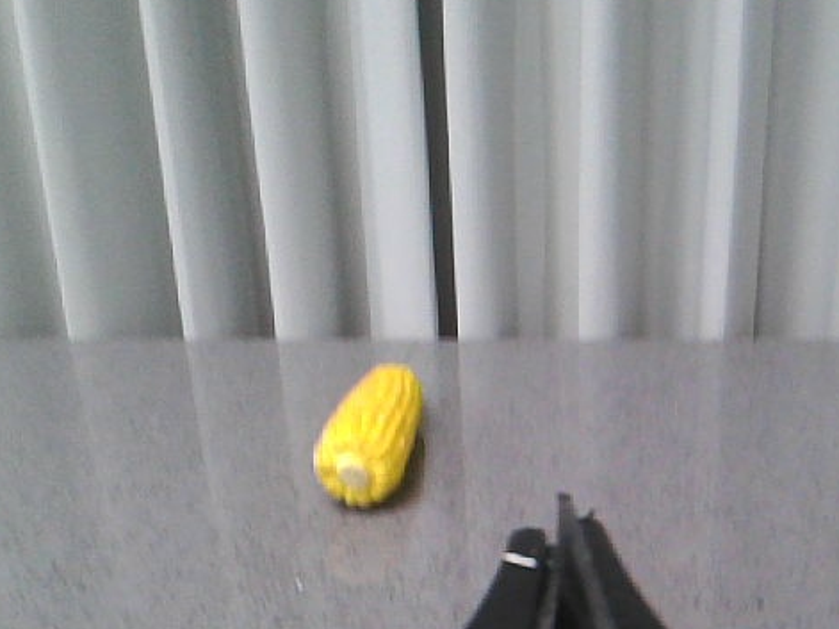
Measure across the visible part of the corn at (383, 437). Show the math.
Actual size: about 5.1 cm
Endpoints: (329, 420), (413, 447)
Apparent size = sqrt((413 - 329)^2 + (447 - 420)^2) = 88 px
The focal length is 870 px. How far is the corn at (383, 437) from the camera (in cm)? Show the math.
Depth = focal length * actual size / apparent size = 870 * 5.1 / 88 = 50.4 cm
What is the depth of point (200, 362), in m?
0.761
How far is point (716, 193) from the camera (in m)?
0.762
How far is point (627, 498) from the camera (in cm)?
51.6
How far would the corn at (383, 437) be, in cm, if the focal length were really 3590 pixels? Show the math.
Depth = focal length * actual size / apparent size = 3590 * 5.1 / 88 = 208.1 cm
